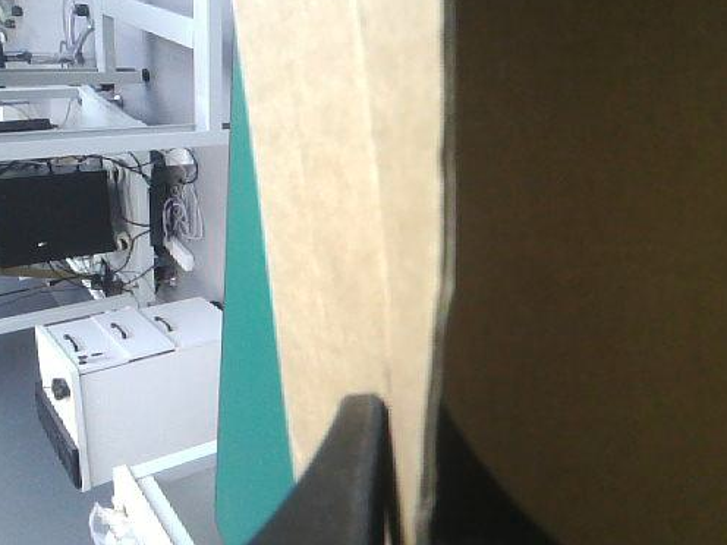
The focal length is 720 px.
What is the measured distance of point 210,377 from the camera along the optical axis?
3335 mm

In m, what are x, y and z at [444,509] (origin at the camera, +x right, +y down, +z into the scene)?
(0.009, 0.026, 0.082)

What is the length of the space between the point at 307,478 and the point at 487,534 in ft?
0.078

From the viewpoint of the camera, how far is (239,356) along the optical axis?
2.317ft

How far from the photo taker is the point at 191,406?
10.925 feet

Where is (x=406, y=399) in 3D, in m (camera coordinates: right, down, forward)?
(0.006, 0.016, 0.094)

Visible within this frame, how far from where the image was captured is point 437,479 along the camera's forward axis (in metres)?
0.088

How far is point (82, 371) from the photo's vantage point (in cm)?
303.8

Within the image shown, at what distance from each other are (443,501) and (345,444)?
0.060 feet

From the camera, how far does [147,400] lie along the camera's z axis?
3.210 metres

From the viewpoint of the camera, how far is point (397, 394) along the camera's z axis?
9.5cm

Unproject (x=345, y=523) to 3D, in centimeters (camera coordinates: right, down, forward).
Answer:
(-0.2, 2.7, 8.0)

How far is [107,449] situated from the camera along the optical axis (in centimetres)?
318.1

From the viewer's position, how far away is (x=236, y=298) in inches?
26.69

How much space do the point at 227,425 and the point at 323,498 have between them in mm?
712
